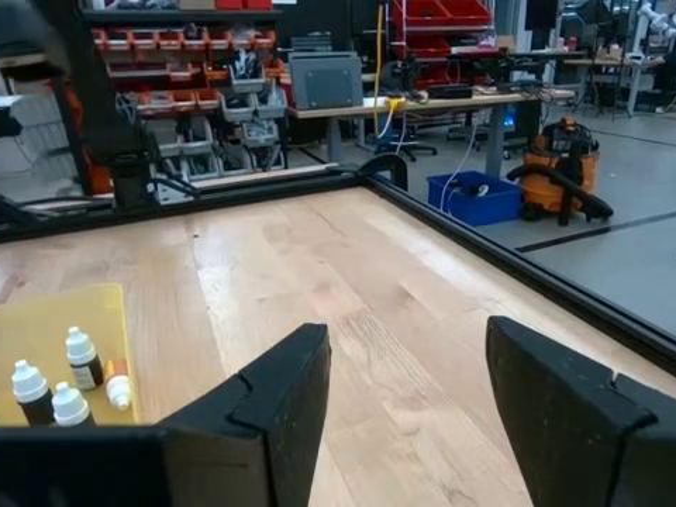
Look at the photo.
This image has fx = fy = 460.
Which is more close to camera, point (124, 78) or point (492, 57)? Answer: Point (124, 78) is the nearer one.
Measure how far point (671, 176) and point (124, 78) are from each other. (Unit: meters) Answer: Best guess: 3.69 m.
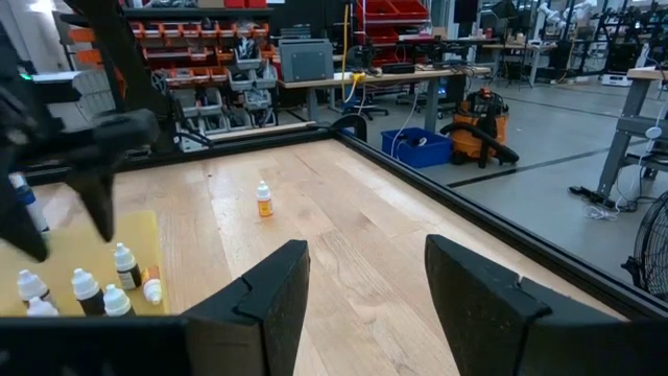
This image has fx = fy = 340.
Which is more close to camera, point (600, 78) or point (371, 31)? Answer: Point (371, 31) is the nearer one.
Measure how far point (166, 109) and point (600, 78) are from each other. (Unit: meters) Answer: Best guess: 5.70 m.
